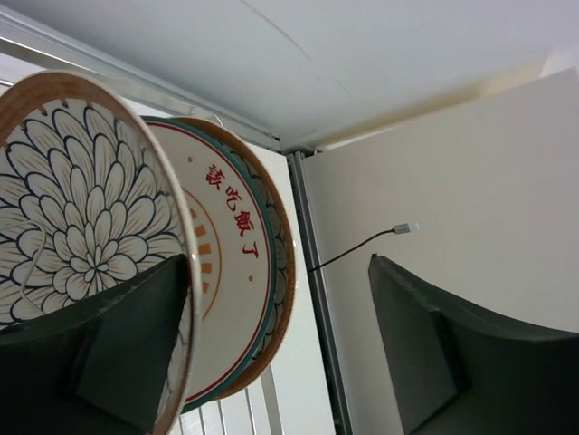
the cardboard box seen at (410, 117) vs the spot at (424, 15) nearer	Can't see any cardboard box
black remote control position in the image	Not in this picture
brown-rimmed plate (x, y)	(288, 272)
